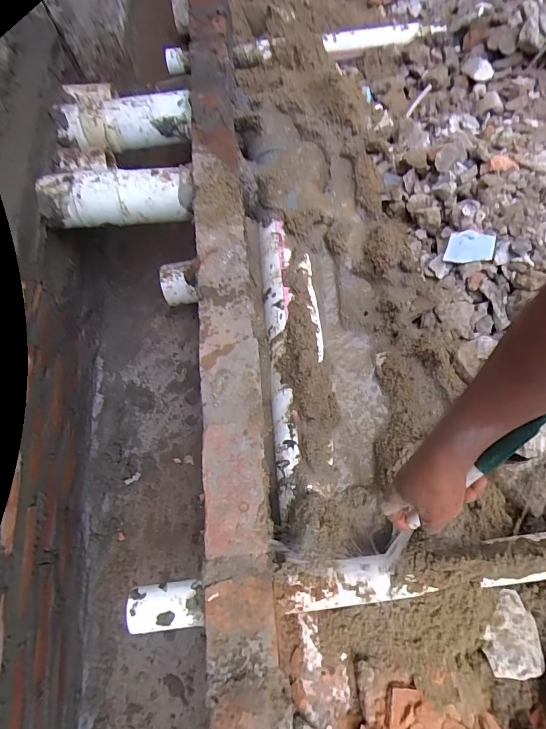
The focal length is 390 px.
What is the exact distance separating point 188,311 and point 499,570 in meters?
0.96

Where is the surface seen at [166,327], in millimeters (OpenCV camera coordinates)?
(-315, -109, 1162)

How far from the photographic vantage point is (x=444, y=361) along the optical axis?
676 millimetres

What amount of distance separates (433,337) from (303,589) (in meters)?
0.47

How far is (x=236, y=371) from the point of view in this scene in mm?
639

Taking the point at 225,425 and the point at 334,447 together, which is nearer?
the point at 225,425

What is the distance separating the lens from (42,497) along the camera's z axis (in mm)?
783

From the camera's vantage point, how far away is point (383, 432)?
695 mm

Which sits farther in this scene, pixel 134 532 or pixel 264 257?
pixel 134 532

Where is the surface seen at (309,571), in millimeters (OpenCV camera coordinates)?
(51, 292, 552)

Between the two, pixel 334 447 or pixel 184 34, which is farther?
pixel 184 34

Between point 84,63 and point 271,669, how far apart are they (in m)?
1.53

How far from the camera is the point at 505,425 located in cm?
32.4

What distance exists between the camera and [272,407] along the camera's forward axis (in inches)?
28.80

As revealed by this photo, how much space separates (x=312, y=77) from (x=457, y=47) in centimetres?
36.8

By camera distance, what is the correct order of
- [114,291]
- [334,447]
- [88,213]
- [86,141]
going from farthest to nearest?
[114,291]
[86,141]
[88,213]
[334,447]

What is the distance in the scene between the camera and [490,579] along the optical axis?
0.55 m

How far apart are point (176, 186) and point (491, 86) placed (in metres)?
0.76

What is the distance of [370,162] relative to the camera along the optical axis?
86.5cm

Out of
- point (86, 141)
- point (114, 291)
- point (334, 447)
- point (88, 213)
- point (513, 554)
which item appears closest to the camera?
point (513, 554)

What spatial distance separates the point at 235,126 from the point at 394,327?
23.81 inches

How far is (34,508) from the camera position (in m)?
0.75

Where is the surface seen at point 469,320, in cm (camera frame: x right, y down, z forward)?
(36.5, -8.2, 72.7)
